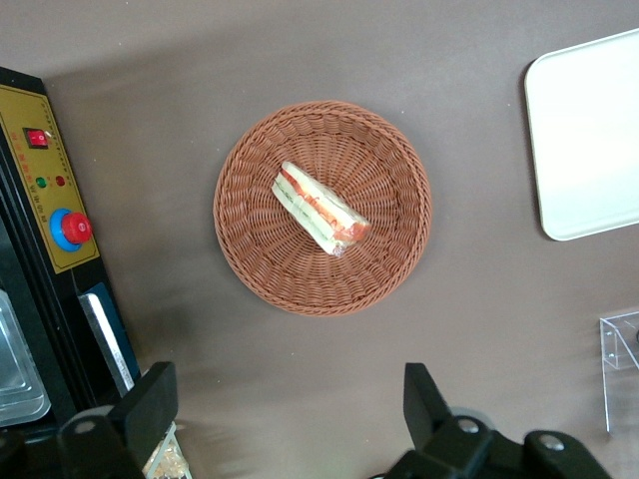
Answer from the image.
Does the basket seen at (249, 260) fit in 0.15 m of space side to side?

no

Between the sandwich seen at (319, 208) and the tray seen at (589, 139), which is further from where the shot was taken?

tray

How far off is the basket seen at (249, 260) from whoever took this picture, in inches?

22.0

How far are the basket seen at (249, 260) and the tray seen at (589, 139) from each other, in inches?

20.3

